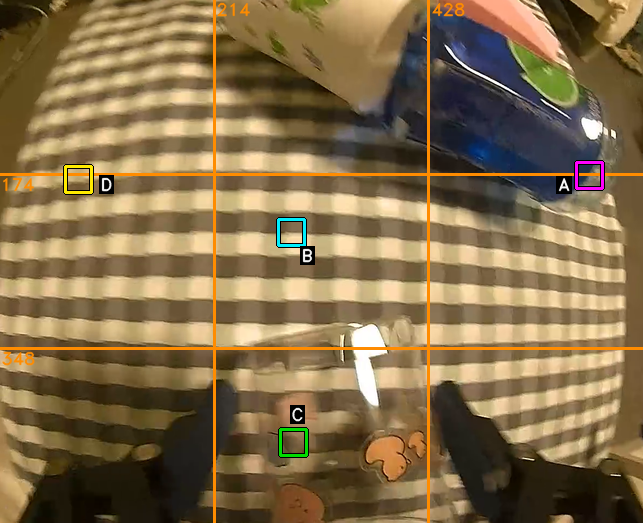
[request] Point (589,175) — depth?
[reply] Point (589,175) sits 11cm from the camera.
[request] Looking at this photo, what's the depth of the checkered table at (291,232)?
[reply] The scene depth at the checkered table at (291,232) is 14cm.
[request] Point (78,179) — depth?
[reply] The depth of point (78,179) is 13cm.
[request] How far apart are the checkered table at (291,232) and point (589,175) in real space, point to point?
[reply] The estimated distance from point (589,175) to the checkered table at (291,232) is 14cm.
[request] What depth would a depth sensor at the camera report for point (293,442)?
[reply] The camera is separated from point (293,442) by 13cm.
